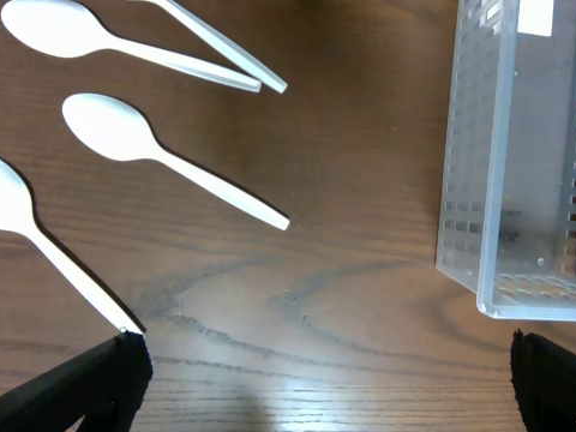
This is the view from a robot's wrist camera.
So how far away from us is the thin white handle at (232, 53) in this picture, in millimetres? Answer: 274 millimetres from the camera.
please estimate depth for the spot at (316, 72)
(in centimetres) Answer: I'd say 27.9 centimetres.
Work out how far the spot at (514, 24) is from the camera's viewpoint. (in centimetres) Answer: The spot at (514, 24) sits about 20.0 centimetres away.
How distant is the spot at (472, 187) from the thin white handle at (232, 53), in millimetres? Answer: Around 185 millimetres, point to point.
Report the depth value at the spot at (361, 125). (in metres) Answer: About 0.282 metres from the camera.
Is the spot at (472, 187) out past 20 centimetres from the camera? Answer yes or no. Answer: yes
